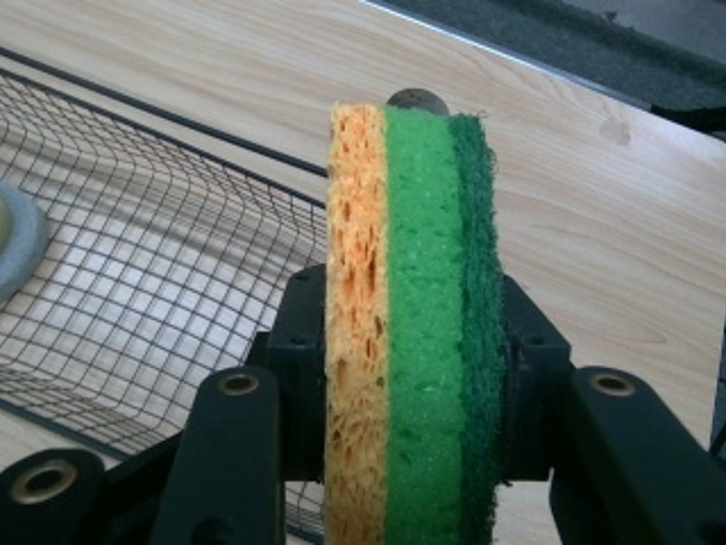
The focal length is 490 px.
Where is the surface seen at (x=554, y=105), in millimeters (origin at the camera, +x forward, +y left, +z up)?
(380, -147, 128)

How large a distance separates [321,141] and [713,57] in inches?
50.54

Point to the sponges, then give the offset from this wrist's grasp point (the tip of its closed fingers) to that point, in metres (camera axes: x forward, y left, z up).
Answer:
(420, 287), offset (-0.045, -0.001, 0.004)

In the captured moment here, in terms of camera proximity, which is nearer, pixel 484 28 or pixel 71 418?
pixel 71 418

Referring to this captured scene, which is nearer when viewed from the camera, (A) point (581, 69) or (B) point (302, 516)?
(B) point (302, 516)

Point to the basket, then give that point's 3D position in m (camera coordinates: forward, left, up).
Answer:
(157, 273), at (0.306, 0.128, -0.001)

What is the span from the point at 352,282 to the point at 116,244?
0.945 ft

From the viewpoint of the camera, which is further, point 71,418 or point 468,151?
point 71,418

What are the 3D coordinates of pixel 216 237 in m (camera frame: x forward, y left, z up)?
(0.318, 0.094, 0.023)

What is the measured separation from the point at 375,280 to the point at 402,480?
2.6 centimetres

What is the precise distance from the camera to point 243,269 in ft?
1.025

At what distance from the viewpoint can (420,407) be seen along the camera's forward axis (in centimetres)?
6.5

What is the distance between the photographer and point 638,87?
114.0 cm

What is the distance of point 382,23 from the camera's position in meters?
0.390

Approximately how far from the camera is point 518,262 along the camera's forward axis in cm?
33.5

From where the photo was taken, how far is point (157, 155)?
1.087ft

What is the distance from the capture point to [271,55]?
0.370 metres

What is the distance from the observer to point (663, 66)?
1.166 m

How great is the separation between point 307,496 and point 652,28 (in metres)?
1.384
